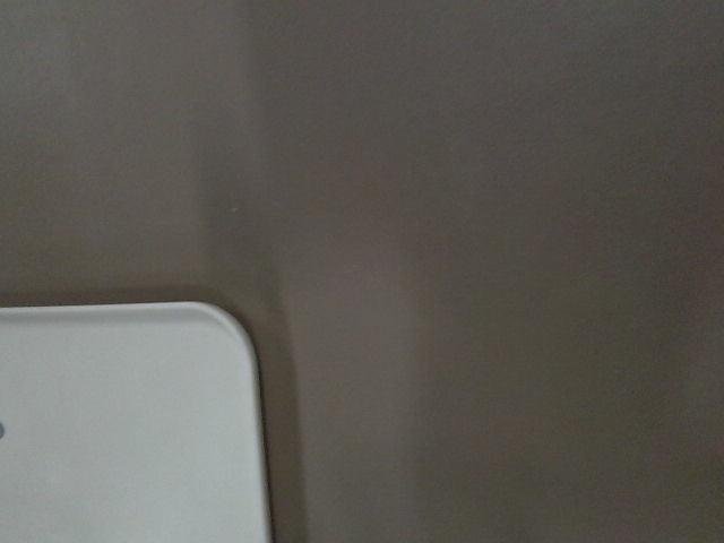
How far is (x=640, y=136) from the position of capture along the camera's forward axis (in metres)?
0.21

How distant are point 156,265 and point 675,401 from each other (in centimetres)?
25.6

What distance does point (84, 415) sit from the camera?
29.3 cm

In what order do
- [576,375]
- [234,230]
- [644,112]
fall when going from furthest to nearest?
[234,230] → [576,375] → [644,112]

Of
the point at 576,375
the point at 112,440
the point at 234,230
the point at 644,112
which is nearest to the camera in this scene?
the point at 644,112

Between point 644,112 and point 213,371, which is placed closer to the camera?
point 644,112

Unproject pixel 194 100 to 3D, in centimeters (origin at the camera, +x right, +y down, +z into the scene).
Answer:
(-8.5, -8.6, 26.4)

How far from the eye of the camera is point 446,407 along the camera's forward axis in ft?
0.80

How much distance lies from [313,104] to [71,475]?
9.82 inches

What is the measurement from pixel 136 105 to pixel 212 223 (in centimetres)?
7.4

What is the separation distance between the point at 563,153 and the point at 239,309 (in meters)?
0.17

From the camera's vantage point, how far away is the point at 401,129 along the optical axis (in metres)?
0.24

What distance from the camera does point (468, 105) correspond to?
22.5 cm

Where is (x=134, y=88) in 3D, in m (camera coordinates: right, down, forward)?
(-0.119, -0.094, 0.272)

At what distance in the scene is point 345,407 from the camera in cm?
26.2

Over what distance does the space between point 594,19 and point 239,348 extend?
0.21m

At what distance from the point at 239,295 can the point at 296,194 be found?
62 mm

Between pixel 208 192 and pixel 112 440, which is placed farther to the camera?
pixel 112 440

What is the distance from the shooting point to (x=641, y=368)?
21.7 cm

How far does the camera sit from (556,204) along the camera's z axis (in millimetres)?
220

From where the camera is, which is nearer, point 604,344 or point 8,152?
point 604,344

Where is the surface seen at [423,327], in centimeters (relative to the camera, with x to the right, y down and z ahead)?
(2.8, 2.7, 24.3)

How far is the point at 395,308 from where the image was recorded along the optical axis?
246mm
